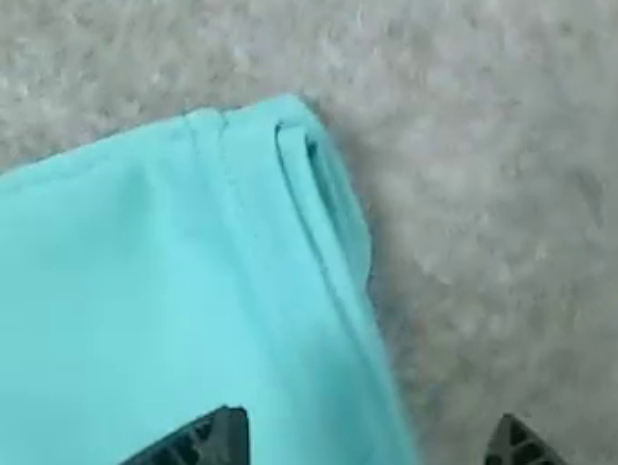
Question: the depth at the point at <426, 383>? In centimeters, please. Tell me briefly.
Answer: It's 21.1 cm away.

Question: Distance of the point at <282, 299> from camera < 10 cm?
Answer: no

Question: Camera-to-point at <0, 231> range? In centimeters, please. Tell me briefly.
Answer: Approximately 19.2 cm.

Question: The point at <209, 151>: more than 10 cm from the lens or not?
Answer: yes

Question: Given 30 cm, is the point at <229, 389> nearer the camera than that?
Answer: yes

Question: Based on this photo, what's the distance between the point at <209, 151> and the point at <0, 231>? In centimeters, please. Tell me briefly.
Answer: That's roughly 5.2 cm.

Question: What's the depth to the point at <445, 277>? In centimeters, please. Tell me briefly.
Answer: I'd estimate 21.7 cm.

